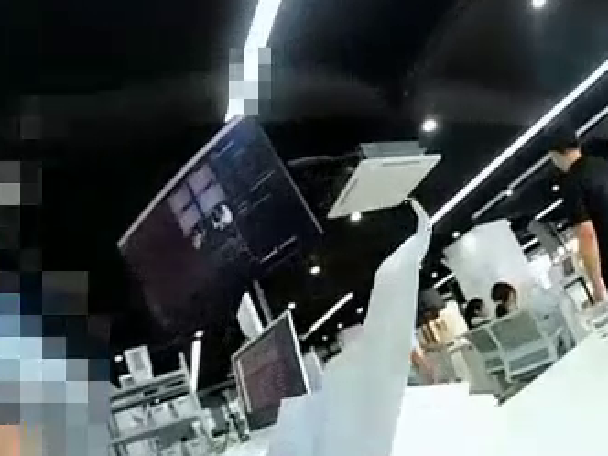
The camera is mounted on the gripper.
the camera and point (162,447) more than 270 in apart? no
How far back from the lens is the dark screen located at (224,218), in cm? From the viewpoint of this photo, the dark screen located at (224,218) is 91.0 cm away.
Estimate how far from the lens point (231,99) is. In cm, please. Measured from the camera, point (231,99) is 208.6 cm away.
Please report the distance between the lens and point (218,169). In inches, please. Measured from the camera, point (218,169) is 35.9 in away.
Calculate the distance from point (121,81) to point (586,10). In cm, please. As the crow flies, point (121,81) to point (586,10) is 368.9 cm.
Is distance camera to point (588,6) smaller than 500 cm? yes
